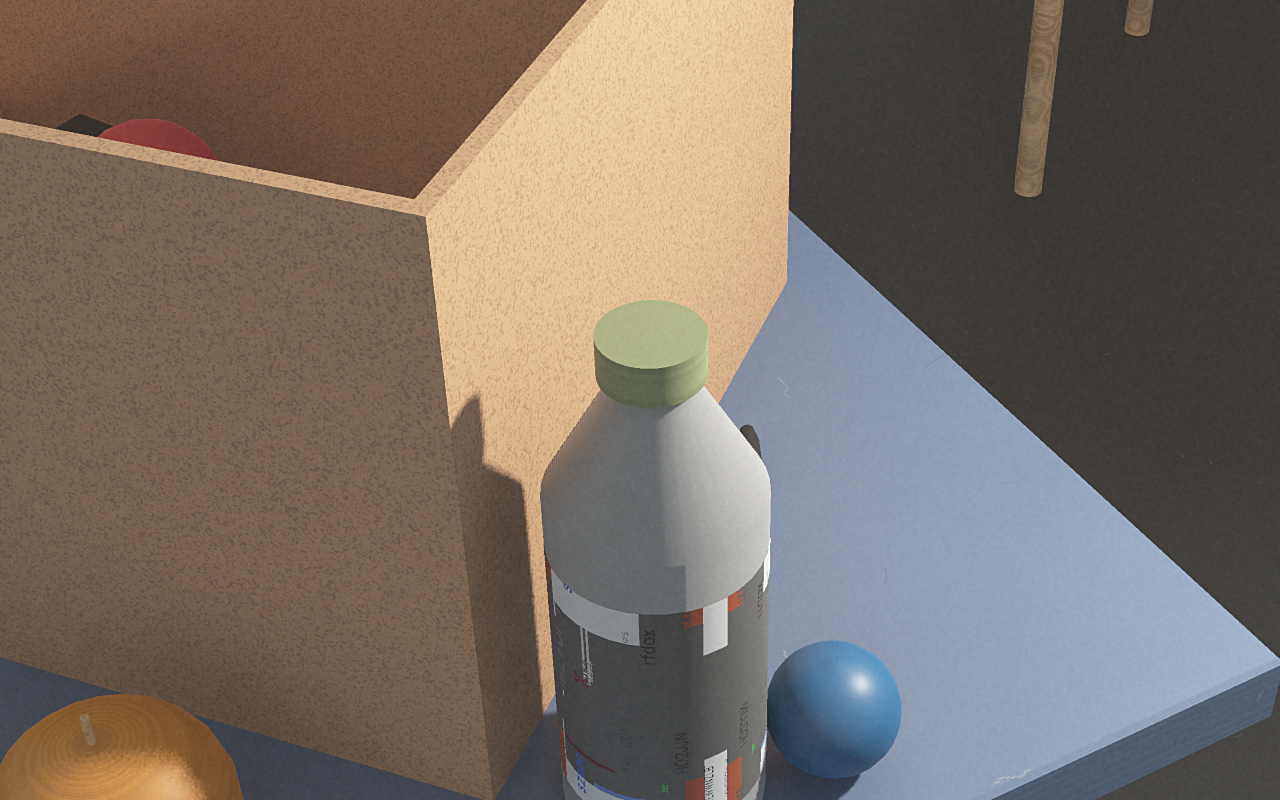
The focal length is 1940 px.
What's the straight distance from the point at (x=673, y=653) over to the bottle @ (x=658, y=575)? [cm]
Answer:
Approx. 3.0 cm
Report the depth value at the point at (x=597, y=552). [cm]
Answer:
Approx. 51.8 cm
How much extra distance from the camera does the point at (x=1197, y=244) have compared with the ball @ (x=833, y=709)? [cm]
Answer:
Approx. 132.2 cm
Report the point-to-point distance between the ball @ (x=833, y=709) and the point at (x=1, y=368). [cm]
Answer:
Approx. 26.8 cm
What distance separates the bottle @ (x=658, y=575) from the camera? [cm]
Answer:
Approx. 51.6 cm
Depth to the point at (x=355, y=293), please. [cm]
Answer:
Approx. 49.8 cm
Of the point at (x=1, y=368) and the point at (x=927, y=183), which is a longer way from the camera?
Answer:
The point at (x=927, y=183)
Tell me the distance from the viewpoint to the point at (x=673, y=653). [cm]
Answer:
Approx. 53.5 cm
